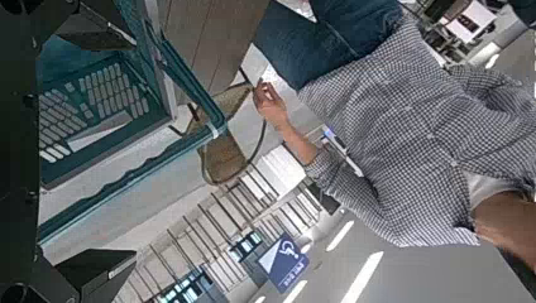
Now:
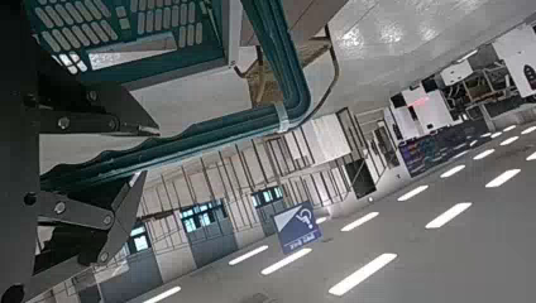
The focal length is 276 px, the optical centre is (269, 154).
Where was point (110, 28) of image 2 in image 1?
[80, 120]
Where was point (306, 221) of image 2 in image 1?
[291, 253]
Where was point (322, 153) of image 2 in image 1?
[283, 184]
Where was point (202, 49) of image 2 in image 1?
[151, 115]
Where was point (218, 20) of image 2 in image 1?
[156, 92]
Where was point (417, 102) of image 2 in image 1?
hidden
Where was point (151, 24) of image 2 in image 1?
[108, 109]
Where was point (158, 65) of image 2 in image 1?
[122, 134]
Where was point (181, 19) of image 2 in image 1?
[129, 99]
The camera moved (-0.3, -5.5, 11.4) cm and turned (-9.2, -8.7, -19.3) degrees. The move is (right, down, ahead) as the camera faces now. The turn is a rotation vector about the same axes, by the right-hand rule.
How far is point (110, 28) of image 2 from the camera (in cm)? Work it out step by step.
Same point in image 1: (80, 120)
Lens distortion: small
With the camera's turn undone = (80, 120) rotated by (9.2, 8.7, 19.3) degrees = (156, 27)
Parallax in x = 156 − 110 = 46 px
Pixels from centre = 156 − 269 = -113 px
Depth = (focal length × move right − pixels from centre × move ahead) ÷ parallax = (276 × (-0.3) − (-113) × 11.4) ÷ 46 = (-82.8 − (-1288.2)) ÷ 46 = 1205.4 ÷ 46 = 26.2 cm
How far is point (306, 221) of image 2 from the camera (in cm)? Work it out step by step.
Same point in image 1: (291, 253)
Lens distortion: small
With the camera's turn undone = (291, 253) rotated by (9.2, 8.7, 19.3) degrees = (305, 216)
Parallax in y = 216 − 221 = -5 px, too small to triangulate
Estimated depth ≈ 384.3 cm
